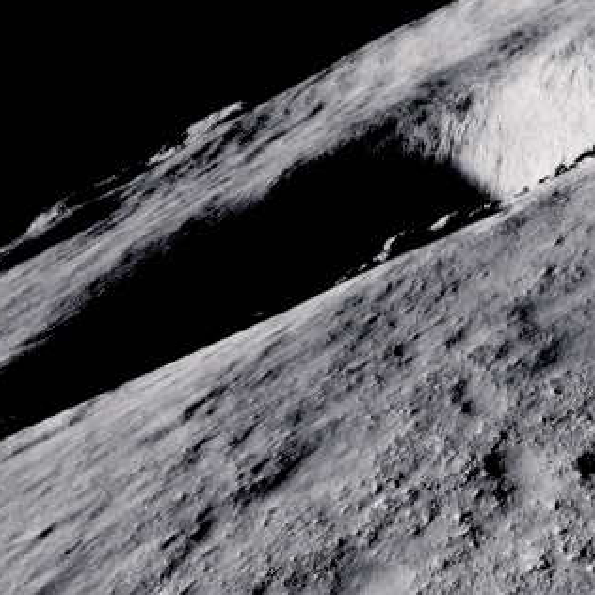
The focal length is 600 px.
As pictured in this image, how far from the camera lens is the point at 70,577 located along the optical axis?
8.70 metres

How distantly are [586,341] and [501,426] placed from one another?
6.45 ft

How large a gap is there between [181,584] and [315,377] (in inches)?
198

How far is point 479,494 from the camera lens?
6684mm

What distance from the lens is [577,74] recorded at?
74.8 meters

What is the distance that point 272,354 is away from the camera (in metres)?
13.8

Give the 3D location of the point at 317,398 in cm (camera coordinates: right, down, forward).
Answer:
(32, 185, 1068)

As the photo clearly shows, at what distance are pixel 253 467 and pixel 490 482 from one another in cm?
392

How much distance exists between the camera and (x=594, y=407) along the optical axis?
724cm

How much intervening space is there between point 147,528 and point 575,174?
14511 millimetres

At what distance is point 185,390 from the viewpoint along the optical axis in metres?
14.2

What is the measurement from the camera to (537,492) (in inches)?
250

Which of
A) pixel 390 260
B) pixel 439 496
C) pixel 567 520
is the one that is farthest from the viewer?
pixel 390 260

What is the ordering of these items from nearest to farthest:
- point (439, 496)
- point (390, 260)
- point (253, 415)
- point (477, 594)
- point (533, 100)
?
point (477, 594) → point (439, 496) → point (253, 415) → point (390, 260) → point (533, 100)

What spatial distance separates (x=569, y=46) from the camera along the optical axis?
8075 centimetres

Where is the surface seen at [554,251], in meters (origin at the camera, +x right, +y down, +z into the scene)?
(4.83, -0.79, 12.03)

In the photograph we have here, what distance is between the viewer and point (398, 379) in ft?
32.8

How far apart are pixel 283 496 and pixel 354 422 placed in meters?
1.71

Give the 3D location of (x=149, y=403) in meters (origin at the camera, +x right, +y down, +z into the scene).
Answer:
(-3.71, 2.70, 14.56)

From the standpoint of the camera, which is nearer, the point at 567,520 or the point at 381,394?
the point at 567,520

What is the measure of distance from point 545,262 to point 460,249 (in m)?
3.05

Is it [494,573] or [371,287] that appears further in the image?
[371,287]
